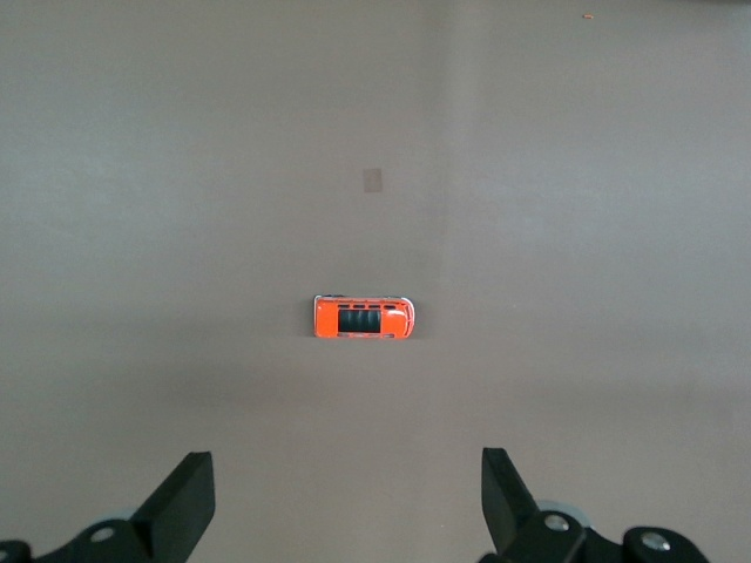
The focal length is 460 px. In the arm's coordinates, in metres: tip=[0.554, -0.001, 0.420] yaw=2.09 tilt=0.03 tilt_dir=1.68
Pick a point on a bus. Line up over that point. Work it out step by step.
Bus: pixel (364, 317)
Where the gripper would land: (363, 308)
Error right in the image ~ 0.001 m
Error up in the image ~ -0.011 m
Image right, in the arm's axes = (cos(yaw), sin(yaw)) = (cos(2.09), sin(2.09)) = (-0.496, 0.868)
Image up, in the arm's axes = (-sin(yaw), cos(yaw)) = (-0.868, -0.496)
Move = error right * image right + error up * image up = 0.001 * (-0.496, 0.868) + (-0.011) * (-0.868, -0.496) = (0.009, 0.006) m
New position = tip + move = (0.554, -0.001) + (0.009, 0.006) = (0.563, 0.005) m
Distance to move = sqrt(0.009**2 + 0.006**2) = 0.011 m
Already lined up (within 0.02 m)? 0.011 < 0.02, so yes
